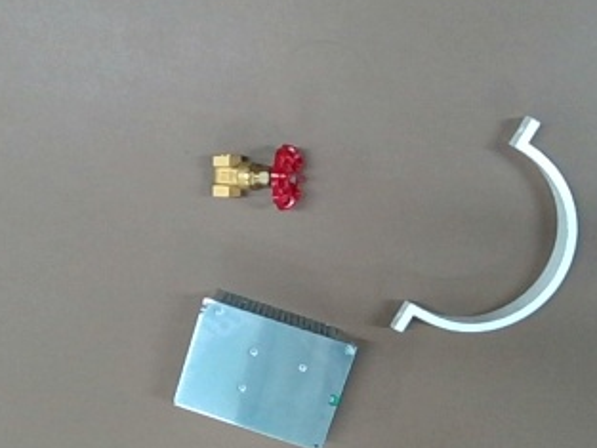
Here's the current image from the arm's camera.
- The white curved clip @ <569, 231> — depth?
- About 59.5 cm from the camera.
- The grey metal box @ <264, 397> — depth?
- About 61.1 cm from the camera.
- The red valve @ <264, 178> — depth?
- About 59.7 cm from the camera.
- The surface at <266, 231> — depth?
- About 62.6 cm from the camera.
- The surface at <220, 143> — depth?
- About 61.6 cm from the camera.
